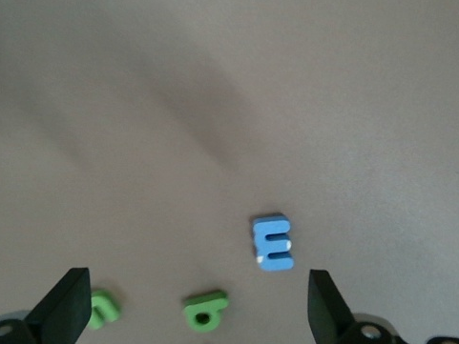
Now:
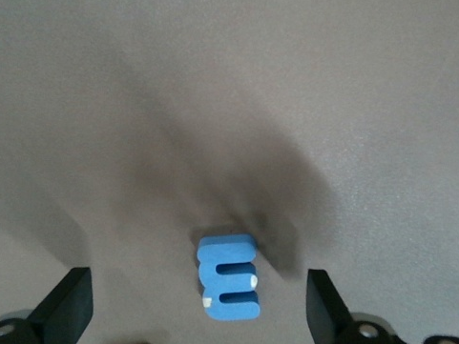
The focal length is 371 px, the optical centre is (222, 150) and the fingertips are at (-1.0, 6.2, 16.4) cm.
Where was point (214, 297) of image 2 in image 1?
[264, 256]
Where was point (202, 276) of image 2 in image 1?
[256, 243]
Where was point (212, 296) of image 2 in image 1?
[263, 255]
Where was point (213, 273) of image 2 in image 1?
[263, 240]
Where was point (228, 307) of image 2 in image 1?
[273, 262]
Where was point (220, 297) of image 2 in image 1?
[268, 256]
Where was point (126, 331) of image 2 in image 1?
[205, 281]
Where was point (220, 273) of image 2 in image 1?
[268, 240]
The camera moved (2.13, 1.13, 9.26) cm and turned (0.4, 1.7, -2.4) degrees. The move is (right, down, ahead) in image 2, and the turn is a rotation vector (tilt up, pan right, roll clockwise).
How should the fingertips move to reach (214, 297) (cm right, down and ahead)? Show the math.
Match in image 1: (264, 256)
Lens distortion: small
With the camera's turn undone = (264, 256) rotated by (-0.4, -1.7, 2.4) degrees = (248, 260)
Parallax in y = 260 - 297 = -37 px
Pixels from centre = 260 - 150 = 110 px
Depth = (focal length * move down - pixels from centre * move ahead) / parallax = (371 * 1.13 - 110 * 9.26) / (-37) = (419.23 - 1018.6) / (-37) = -599.37 / (-37) = 16.2 cm
Right of the camera = (x - centre x) * depth / focal length = (214 - 222) * 16.2 / 371 = -0.3 cm
Down from the camera = (y - centre y) * depth / focal length = (297 - 150) * 16.2 / 371 = 6.4 cm
Offset = (right, down, depth) - fingertips = (-0.3, 6.4, 16.2) - (-1.0, 6.2, 16.4) = (0.7, 0.2, -0.2) cm
Between the fingers? yes
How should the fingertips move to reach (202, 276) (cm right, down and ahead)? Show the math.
Match in image 1: (256, 243)
Lens distortion: small
With the camera's turn undone = (256, 243) rotated by (-0.4, -1.7, 2.4) degrees = (241, 247)
Parallax in x = 241 - 202 = 39 px
Pixels from centre = 241 - 222 = 19 px
Depth = (focal length * move right - pixels from centre * move ahead) / parallax = (371 * 2.13 - 19 * 9.26) / 39 = (790.23 - 175.94) / 39 = 614.29 / 39 = 15.8 cm
Right of the camera = (x - centre x) * depth / focal length = (202 - 222) * 15.8 / 371 = -0.9 cm
Down from the camera = (y - centre y) * depth / focal length = (276 - 150) * 15.8 / 371 = 5.4 cm
Offset = (right, down, depth) - fingertips = (-0.9, 5.4, 15.8) - (-1.0, 6.2, 16.4) = (0.1, -0.8, -0.6) cm
Between the fingers? yes
